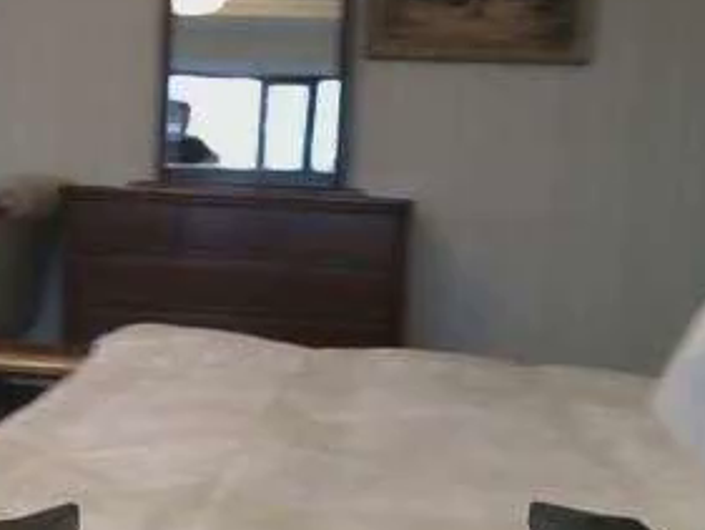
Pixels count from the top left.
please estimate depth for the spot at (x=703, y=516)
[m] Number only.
0.87
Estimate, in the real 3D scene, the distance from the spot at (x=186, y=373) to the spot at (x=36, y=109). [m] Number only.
2.56
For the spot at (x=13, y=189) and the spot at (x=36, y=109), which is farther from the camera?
spot at (x=36, y=109)
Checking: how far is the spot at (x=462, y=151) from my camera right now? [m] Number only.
3.65
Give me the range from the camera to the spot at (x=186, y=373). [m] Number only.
1.36
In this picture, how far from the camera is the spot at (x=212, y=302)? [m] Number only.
3.20
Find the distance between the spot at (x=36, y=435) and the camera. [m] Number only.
1.04
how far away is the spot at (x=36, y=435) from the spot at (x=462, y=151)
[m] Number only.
2.77
